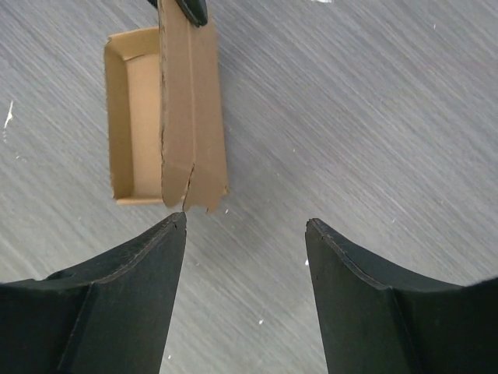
Q: Give the lateral move that would center the gripper on the cardboard near <166, 139>.
A: left: 1.2 inches
Q: What is the forward (approach-axis) distance from the jaw tips to the cardboard near <166, 139>?
A: 0.4 inches
